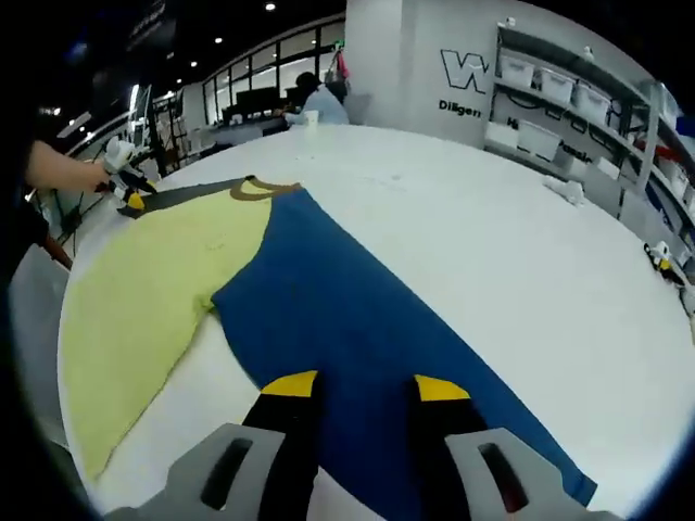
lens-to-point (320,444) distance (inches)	3.5
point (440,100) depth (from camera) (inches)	70.7
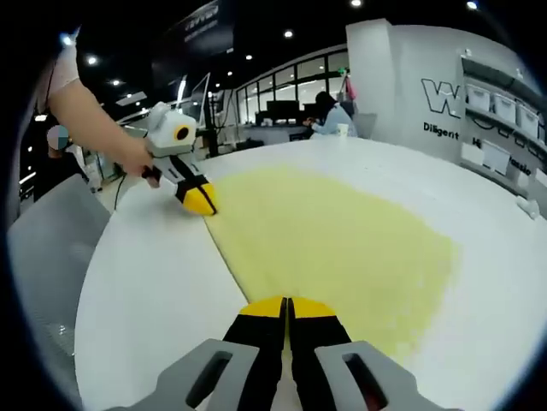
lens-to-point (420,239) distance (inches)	6.4
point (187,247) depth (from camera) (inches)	7.3
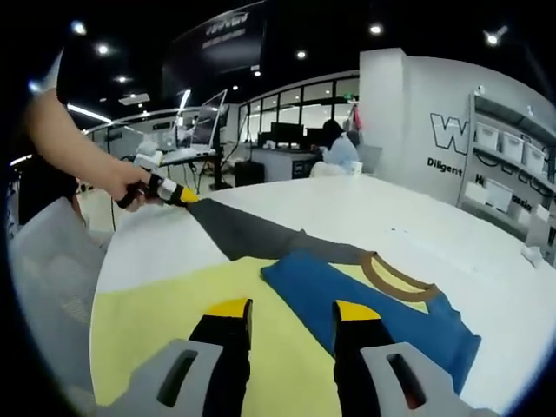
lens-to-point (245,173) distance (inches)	104.2
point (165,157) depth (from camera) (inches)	23.0
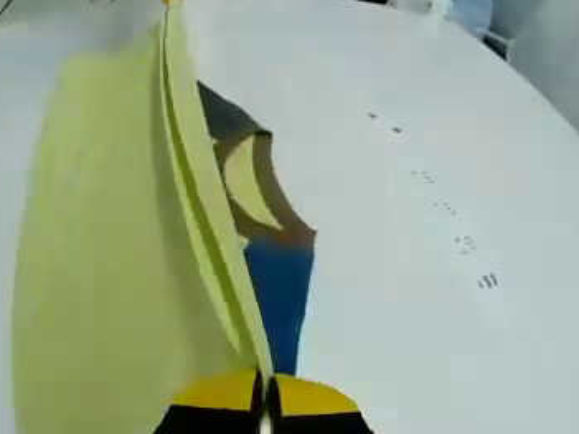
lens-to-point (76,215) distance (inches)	9.1
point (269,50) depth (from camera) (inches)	18.0
